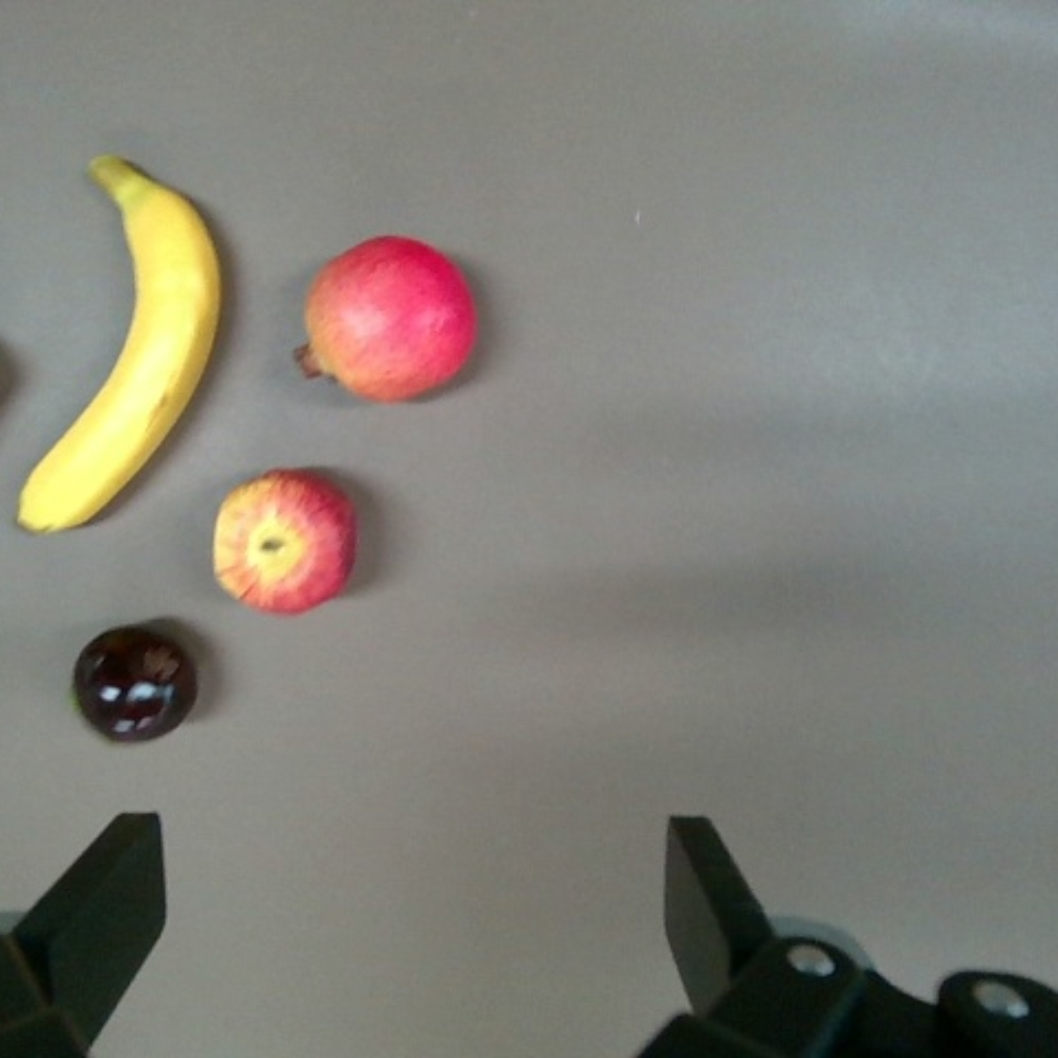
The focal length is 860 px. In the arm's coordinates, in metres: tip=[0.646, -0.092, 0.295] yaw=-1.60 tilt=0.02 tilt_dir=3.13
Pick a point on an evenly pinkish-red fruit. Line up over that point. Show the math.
Evenly pinkish-red fruit: pixel (389, 309)
Going straight down, the gripper lands at: (449, 591)
Gap right in the image ≈ -0.021 m
Gap up in the image ≈ 0.138 m
Image right, in the arm's axes = (cos(yaw), sin(yaw)) = (cos(-1.60), sin(-1.60)) = (-0.029, -1.000)
Image up, in the arm's axes = (-sin(yaw), cos(yaw)) = (1.000, -0.029)
Move = gap right × image right + gap up × image up = -0.021 × (-0.029, -1.000) + 0.138 × (1.000, -0.029) = (0.139, 0.017) m
Target = tip + move = (0.646, -0.092) + (0.139, 0.017) = (0.785, -0.075) m
Distance to move = √(0.139² + 0.017²) = 0.140 m
Lined up already (within 0.02 m)? 0.140 ≥ 0.02, so no
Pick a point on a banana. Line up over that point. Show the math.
Banana: pixel (155, 375)
Going straight down, the gripper lands at: (449, 591)
Gap right in the image ≈ -0.137 m
Gap up in the image ≈ 0.115 m
Image right, in the arm's axes = (cos(yaw), sin(yaw)) = (cos(-1.60), sin(-1.60)) = (-0.029, -1.000)
Image up, in the arm's axes = (-sin(yaw), cos(yaw)) = (1.000, -0.029)
Move = gap right × image right + gap up × image up = -0.137 × (-0.029, -1.000) + 0.115 × (1.000, -0.029) = (0.119, 0.134) m
Target = tip + move = (0.646, -0.092) + (0.119, 0.134) = (0.765, 0.042) m
Distance to move = √(0.119² + 0.134²) = 0.179 m
Lined up already (within 0.02 m)? 0.179 ≥ 0.02, so no
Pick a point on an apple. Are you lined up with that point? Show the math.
Apple: pixel (287, 527)
Going straight down, the gripper lands at: (449, 591)
Gap right in the image ≈ -0.072 m
Gap up in the image ≈ 0.042 m
Image right, in the arm's axes = (cos(yaw), sin(yaw)) = (cos(-1.60), sin(-1.60)) = (-0.029, -1.000)
Image up, in the arm's axes = (-sin(yaw), cos(yaw)) = (1.000, -0.029)
Move = gap right × image right + gap up × image up = -0.072 × (-0.029, -1.000) + 0.042 × (1.000, -0.029) = (0.044, 0.071) m
Target = tip + move = (0.646, -0.092) + (0.044, 0.071) = (0.690, -0.021) m
Distance to move = √(0.044² + 0.071²) = 0.084 m
Lined up (within 0.02 m)? 0.084 ≥ 0.02, so no
